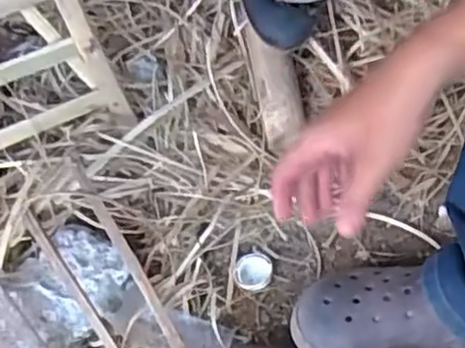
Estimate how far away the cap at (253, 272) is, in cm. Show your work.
Edge pixels: (253, 251), (253, 293)
Actual span ≈ 4.3 cm
Apparent span = 293 - 251 = 42 px
Focal length ≈ 690 px
Depth = focal length · actual span / apparent span = 690 · 4.3 / 42 = 70.6 cm
